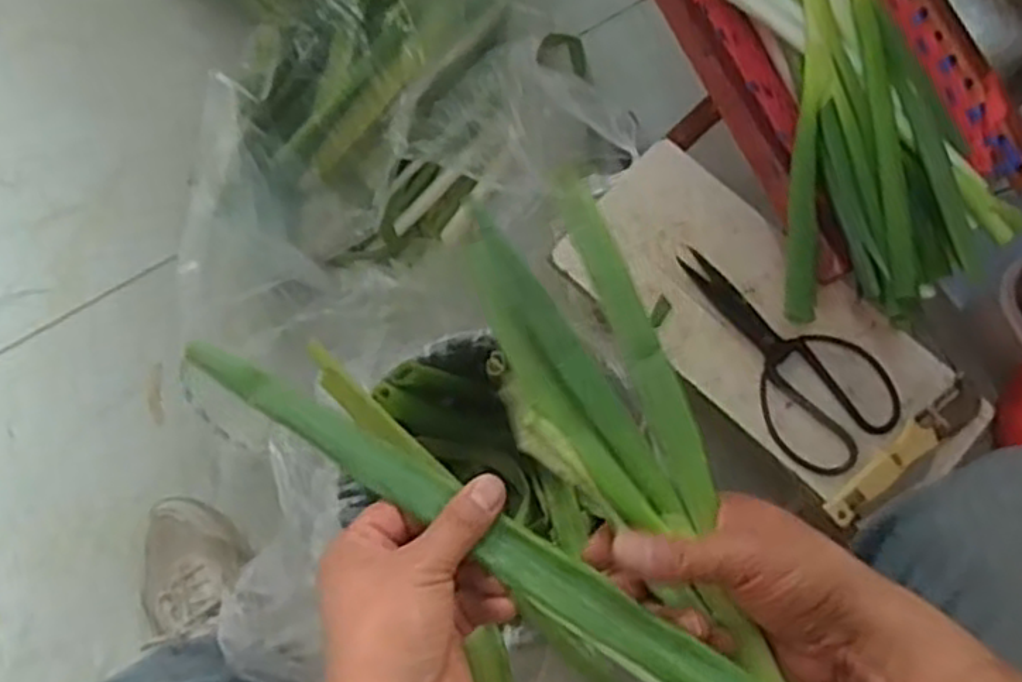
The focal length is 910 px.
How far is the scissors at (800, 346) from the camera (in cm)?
72.8
